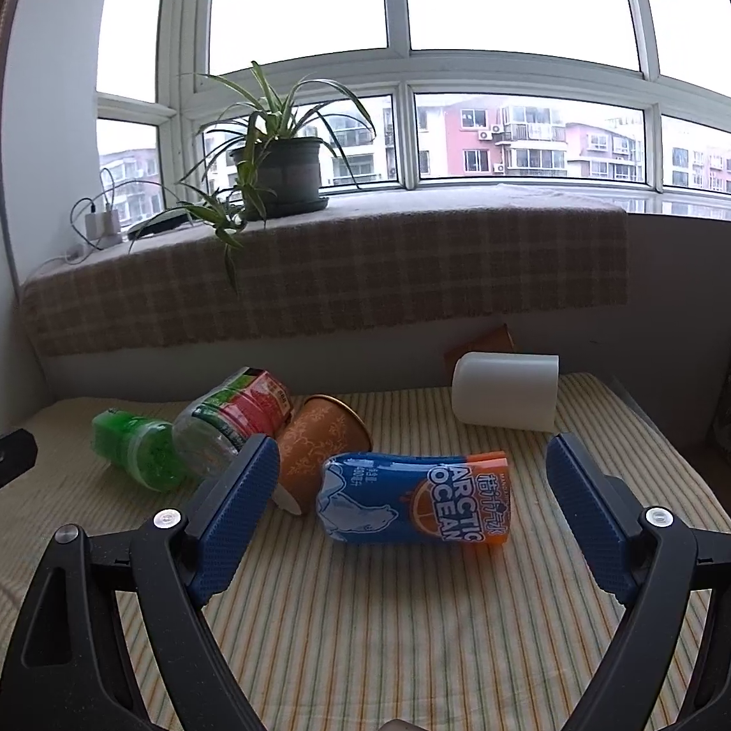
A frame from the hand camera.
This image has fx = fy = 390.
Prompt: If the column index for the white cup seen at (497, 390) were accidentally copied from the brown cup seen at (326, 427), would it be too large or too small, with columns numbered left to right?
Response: too small

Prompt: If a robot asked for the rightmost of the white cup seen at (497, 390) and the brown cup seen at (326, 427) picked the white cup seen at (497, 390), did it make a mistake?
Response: no

